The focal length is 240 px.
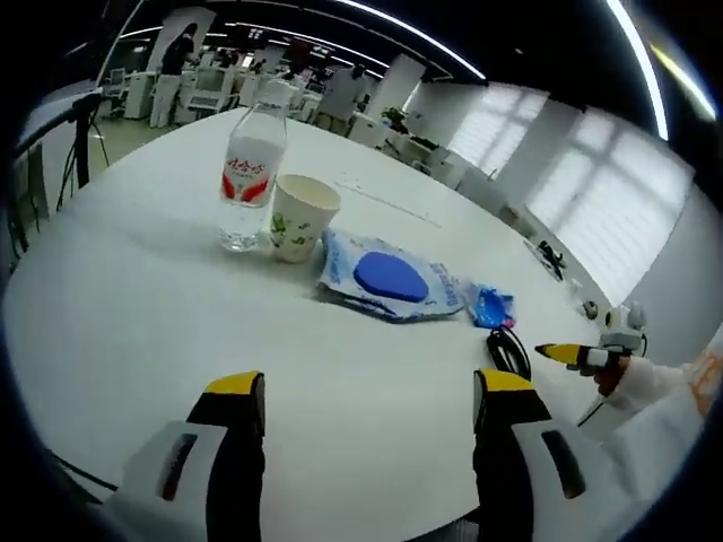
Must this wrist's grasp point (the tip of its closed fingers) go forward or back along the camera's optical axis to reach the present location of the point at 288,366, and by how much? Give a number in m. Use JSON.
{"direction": "forward", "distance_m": 0.055}

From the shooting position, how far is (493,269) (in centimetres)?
58.2

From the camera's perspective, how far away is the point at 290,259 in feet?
0.851

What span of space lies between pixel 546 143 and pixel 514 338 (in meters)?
3.349

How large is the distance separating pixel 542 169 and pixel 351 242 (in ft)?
10.678

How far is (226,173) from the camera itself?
0.175 metres

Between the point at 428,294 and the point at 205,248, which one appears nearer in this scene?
the point at 205,248

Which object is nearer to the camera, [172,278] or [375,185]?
[172,278]

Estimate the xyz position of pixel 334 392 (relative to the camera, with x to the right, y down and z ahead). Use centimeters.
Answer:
(-2.9, 10.3, 18.0)

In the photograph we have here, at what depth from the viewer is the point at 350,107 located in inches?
96.05

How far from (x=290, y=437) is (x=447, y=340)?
0.228 metres

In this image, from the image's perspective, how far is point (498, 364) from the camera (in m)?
0.291

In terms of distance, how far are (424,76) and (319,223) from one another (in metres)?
7.202

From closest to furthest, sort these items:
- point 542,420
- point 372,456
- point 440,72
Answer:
point 542,420 < point 372,456 < point 440,72

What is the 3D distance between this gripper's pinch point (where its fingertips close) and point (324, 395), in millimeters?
80

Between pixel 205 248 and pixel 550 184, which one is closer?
pixel 205 248

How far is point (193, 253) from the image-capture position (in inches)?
8.07

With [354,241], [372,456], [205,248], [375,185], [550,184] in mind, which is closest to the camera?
[372,456]

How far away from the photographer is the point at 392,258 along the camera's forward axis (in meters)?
0.345

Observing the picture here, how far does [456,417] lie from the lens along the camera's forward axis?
0.208 metres

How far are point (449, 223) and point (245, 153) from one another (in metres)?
0.616

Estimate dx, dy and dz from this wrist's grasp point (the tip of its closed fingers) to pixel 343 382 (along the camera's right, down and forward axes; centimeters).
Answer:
(-1.9, 4.8, 6.7)

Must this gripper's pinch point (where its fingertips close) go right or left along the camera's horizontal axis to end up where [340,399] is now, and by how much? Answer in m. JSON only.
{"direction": "left", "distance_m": 0.021}

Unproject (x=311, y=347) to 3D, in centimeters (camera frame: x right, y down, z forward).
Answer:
(-5.2, 7.0, 20.3)

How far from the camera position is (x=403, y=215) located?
0.540m

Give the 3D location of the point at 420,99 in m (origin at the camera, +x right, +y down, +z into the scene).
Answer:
(1.556, -5.102, 5.740)

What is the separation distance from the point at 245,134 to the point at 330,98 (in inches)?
115.34
